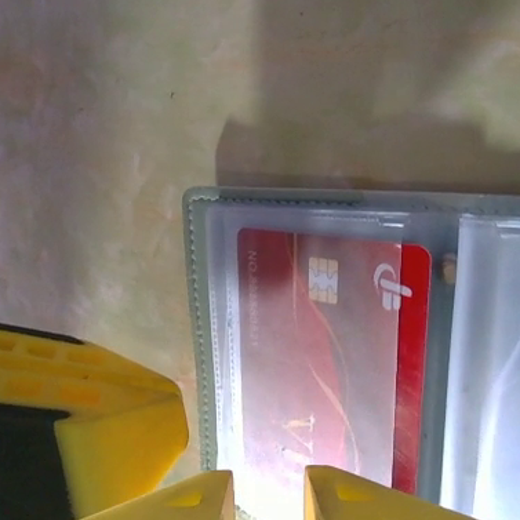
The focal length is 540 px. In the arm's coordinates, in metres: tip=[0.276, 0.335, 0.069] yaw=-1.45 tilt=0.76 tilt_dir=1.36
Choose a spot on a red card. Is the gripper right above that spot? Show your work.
Red card: at (333, 306)
Where the gripper would land: (395, 407)
Offset right in the picture ≈ -0.017 m
Offset up in the picture ≈ 0.022 m
Picture right, in the arm's axes = (cos(yaw), sin(yaw)) = (cos(-1.45), sin(-1.45)) = (0.121, -0.993)
Picture up, in the arm's axes = (-sin(yaw), cos(yaw)) = (0.993, 0.121)
Move = offset right × picture right + offset up × picture up = -0.017 × (0.121, -0.993) + 0.022 × (0.993, 0.121) = (0.020, 0.020) m
Target = tip + move = (0.276, 0.335) + (0.020, 0.020) = (0.296, 0.355) m
Distance to move = √(0.020² + 0.020²) = 0.028 m
Lined up (within 0.02 m)? 0.028 ≥ 0.02, so no
